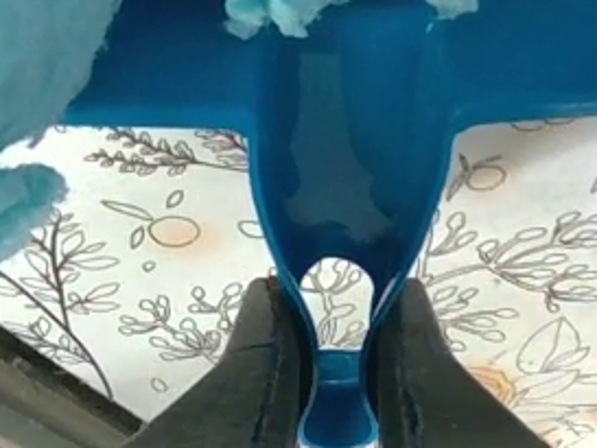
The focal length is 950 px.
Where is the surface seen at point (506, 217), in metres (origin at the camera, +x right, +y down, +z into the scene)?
(0.038, -0.001, 0.172)

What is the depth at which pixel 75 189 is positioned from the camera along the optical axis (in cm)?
15.6

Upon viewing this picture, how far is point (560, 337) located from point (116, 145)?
0.115 metres

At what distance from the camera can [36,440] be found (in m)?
0.241

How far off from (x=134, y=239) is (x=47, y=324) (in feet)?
0.111

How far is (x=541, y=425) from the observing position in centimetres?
25.2

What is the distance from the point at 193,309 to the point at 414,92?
0.100 meters

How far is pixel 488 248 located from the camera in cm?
18.0

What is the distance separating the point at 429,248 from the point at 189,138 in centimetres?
5.4

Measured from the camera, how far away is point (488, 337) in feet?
0.688

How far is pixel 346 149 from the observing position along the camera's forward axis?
104mm

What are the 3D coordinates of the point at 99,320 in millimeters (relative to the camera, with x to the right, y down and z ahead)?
(-39, 19, 191)

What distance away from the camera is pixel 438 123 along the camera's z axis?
0.097 metres

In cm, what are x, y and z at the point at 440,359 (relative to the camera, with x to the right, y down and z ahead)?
(1.6, 1.5, 10.6)

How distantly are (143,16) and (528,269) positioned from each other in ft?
0.373

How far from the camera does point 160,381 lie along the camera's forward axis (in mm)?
214

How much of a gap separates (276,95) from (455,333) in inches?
4.72

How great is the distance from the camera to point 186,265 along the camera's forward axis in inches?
6.96
